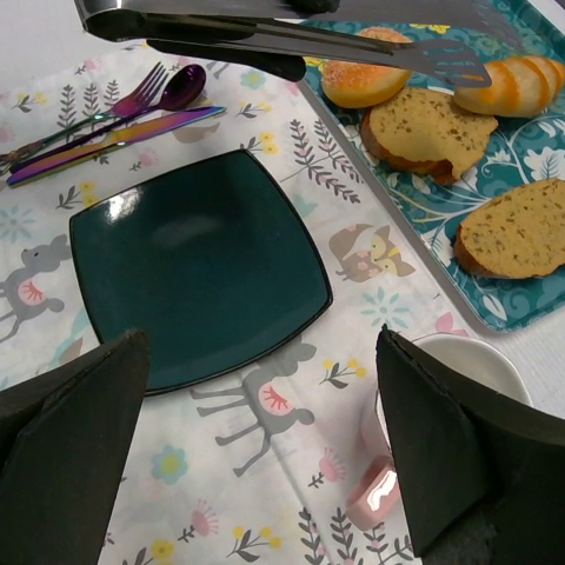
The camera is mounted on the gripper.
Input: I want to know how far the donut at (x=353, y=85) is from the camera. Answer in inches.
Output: About 16.0 inches from the camera.
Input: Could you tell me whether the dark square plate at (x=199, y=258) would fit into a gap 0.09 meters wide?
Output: no
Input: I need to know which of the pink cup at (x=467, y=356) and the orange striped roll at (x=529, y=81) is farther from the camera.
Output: Looks like the orange striped roll.
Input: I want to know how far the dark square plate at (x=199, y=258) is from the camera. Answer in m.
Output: Estimated at 0.381 meters.
